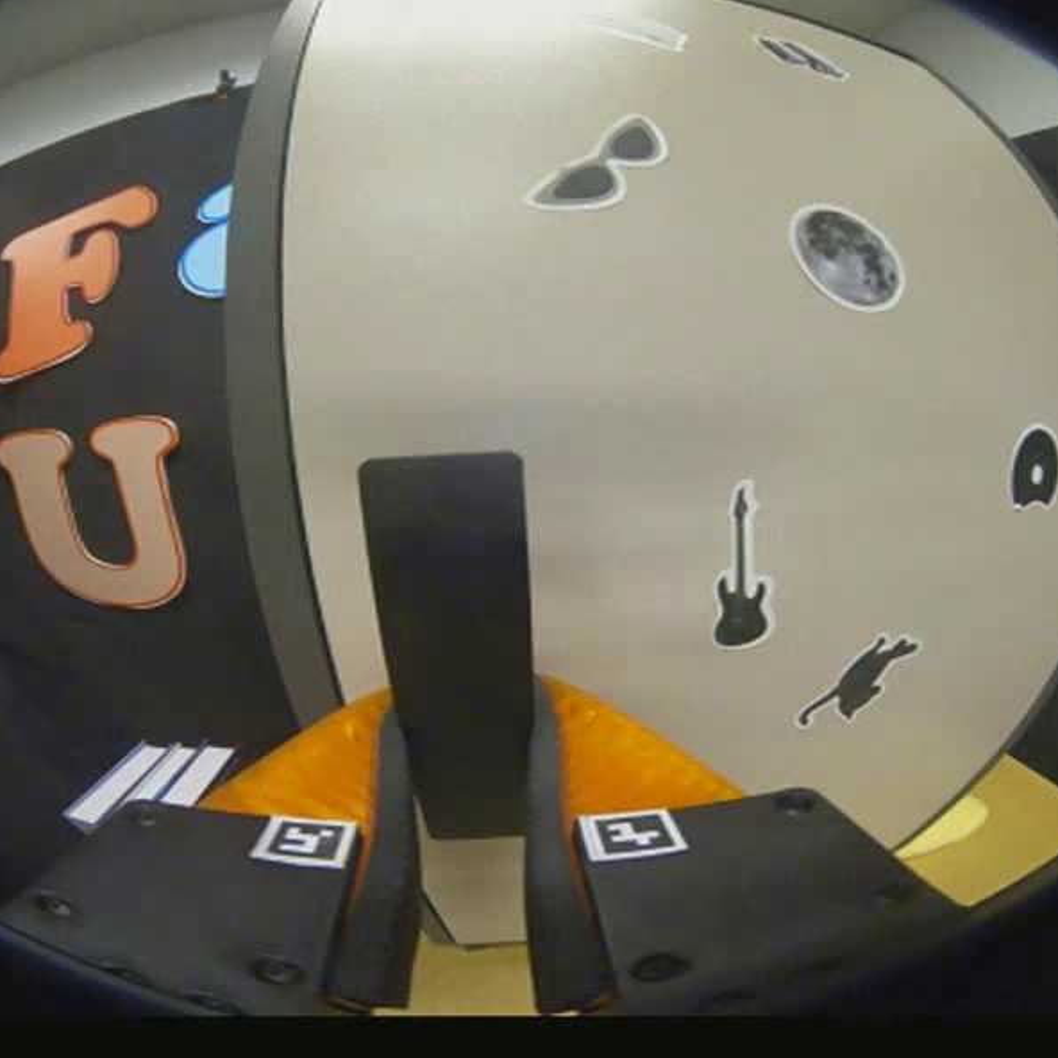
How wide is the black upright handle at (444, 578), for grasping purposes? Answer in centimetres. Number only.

2.9

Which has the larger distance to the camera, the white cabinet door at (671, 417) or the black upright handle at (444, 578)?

white cabinet door

